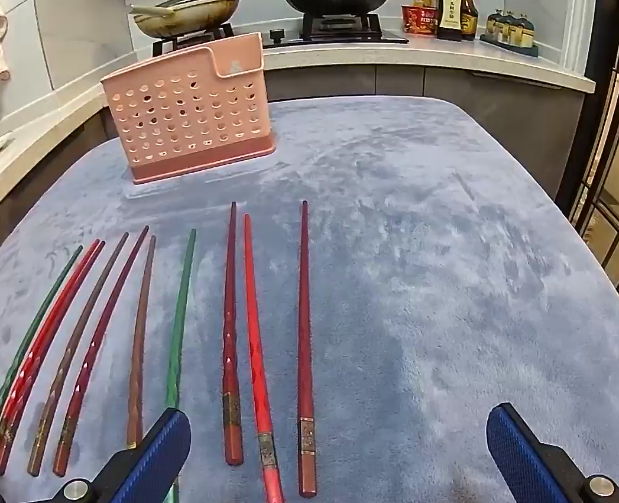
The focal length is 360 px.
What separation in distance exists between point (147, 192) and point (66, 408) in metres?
0.271

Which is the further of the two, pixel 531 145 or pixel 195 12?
pixel 531 145

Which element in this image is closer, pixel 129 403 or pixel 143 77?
pixel 129 403

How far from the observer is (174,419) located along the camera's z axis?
10.0cm

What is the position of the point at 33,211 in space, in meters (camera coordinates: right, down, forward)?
(-0.424, -0.081, 0.445)

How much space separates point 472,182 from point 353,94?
22.98 inches

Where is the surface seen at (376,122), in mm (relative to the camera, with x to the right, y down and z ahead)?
(90, -182, 484)

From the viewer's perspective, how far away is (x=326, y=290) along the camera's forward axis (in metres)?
0.244

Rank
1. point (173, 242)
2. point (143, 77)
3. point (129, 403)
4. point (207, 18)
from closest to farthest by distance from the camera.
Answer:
point (129, 403) → point (173, 242) → point (143, 77) → point (207, 18)

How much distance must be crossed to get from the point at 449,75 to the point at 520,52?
430mm

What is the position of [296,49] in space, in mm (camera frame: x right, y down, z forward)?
(-39, -475, 767)

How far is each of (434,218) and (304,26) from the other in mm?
977

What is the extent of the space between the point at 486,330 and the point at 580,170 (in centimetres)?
112.6

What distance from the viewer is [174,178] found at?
0.415 m

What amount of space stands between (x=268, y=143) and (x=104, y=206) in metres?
0.211

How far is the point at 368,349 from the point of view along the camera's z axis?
20.3 cm

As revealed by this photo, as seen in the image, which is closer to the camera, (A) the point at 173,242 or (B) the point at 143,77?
(A) the point at 173,242

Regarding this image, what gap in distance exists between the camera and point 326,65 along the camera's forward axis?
0.783 metres

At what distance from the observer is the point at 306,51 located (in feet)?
2.462

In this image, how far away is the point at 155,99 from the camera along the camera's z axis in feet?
1.190

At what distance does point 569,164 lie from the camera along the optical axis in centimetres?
94.0

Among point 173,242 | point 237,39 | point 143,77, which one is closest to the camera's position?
point 173,242

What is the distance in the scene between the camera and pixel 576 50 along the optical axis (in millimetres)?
758
